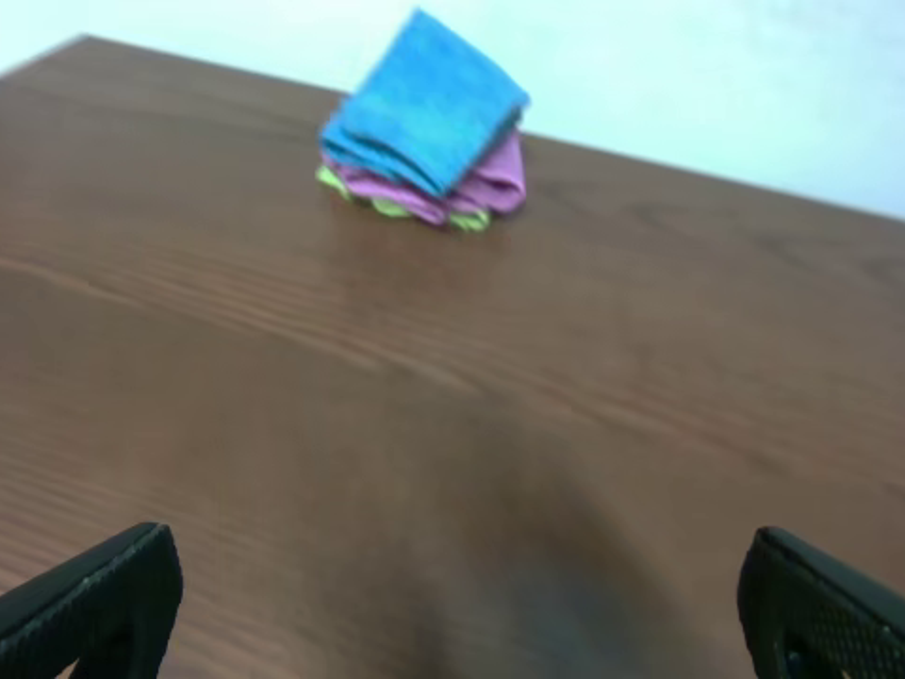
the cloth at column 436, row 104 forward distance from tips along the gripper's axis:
41 centimetres
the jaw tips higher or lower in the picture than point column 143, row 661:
higher
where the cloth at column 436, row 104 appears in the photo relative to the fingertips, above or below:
above
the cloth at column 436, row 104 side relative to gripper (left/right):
left
